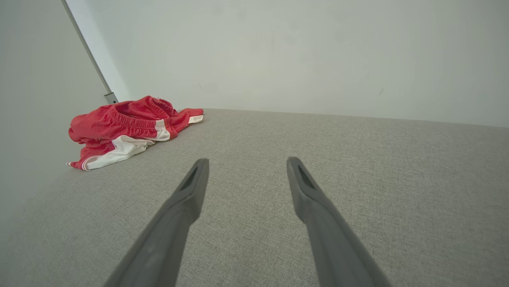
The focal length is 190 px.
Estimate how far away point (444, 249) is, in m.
0.139
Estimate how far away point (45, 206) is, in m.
0.310
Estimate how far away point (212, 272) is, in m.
0.165
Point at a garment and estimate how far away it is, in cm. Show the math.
Pixel: (127, 127)
Opposite edges: (123, 101), (140, 153)
Size in pixels = √((140 − 123)² + (153 − 101)²) = 55 px
Physical size ≈ 10.9 cm
Depth = focal length × physical size / size in pixels = 190 × 10.9 / 55 = 37.7 cm
